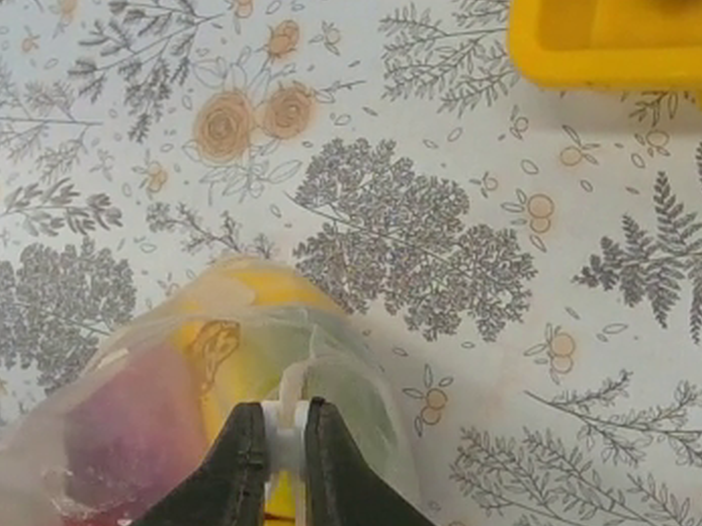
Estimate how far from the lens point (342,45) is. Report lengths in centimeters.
I'd estimate 40.2 centimeters.

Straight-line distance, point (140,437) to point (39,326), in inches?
9.8 inches or so.

